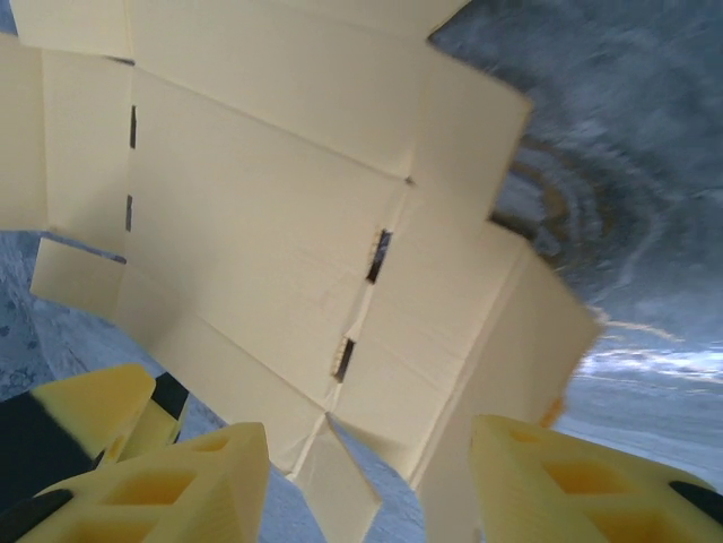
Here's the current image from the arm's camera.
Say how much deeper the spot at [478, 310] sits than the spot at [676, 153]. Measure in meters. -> 0.042 meters
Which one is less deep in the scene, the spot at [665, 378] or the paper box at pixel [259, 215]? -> The spot at [665, 378]
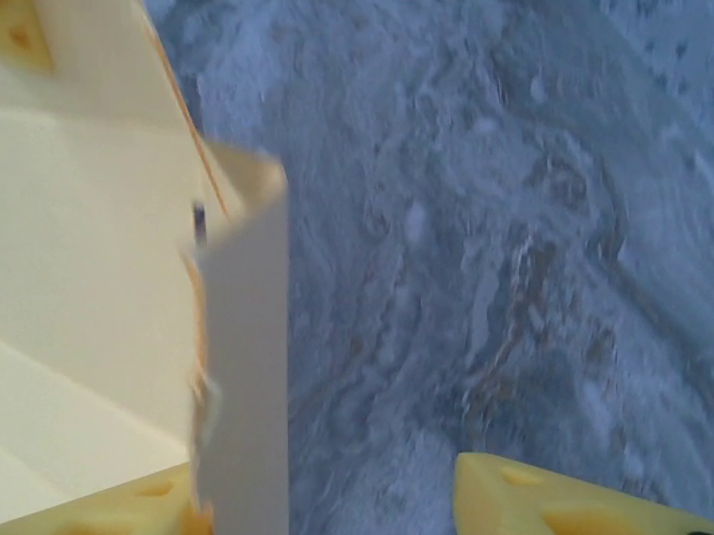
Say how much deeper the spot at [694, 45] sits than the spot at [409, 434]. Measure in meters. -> 0.178 meters
